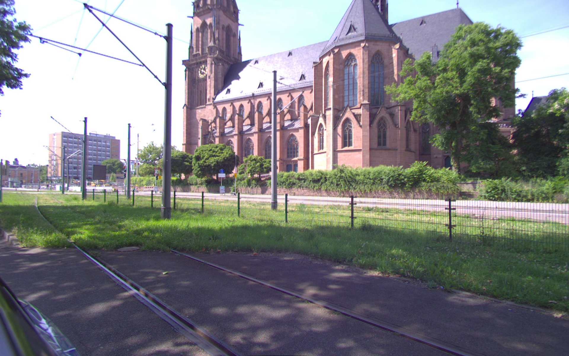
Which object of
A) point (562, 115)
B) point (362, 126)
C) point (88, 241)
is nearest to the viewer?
point (88, 241)

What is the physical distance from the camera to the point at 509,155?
29.9m

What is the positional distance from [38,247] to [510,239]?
1136 centimetres

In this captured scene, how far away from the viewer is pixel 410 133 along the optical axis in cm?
4131

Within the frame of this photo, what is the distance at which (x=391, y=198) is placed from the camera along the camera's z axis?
2974 centimetres

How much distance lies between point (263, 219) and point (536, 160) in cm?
3025

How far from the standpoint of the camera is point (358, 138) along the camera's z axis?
3892cm

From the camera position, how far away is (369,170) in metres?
31.5

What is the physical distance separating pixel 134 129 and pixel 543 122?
40.6 meters

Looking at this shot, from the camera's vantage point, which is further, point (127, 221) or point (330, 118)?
point (330, 118)

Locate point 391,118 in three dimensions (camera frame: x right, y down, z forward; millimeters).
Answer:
(14846, -7544, 39474)

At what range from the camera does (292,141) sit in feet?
184

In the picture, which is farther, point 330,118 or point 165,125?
point 330,118

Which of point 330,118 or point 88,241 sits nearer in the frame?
point 88,241

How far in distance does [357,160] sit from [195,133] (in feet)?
162

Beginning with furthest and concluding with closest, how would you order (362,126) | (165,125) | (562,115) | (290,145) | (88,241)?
(290,145)
(362,126)
(562,115)
(165,125)
(88,241)

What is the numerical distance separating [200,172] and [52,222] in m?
35.6

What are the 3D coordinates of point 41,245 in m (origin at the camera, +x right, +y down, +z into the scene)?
(-5.76, 1.59, 7.13)

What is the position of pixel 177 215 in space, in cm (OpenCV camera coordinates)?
(-458, 168, 1324)

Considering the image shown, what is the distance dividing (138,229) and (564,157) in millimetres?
39328

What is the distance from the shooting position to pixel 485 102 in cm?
3013

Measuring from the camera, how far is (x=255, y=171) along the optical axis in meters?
41.7

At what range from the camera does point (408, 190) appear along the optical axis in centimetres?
2859
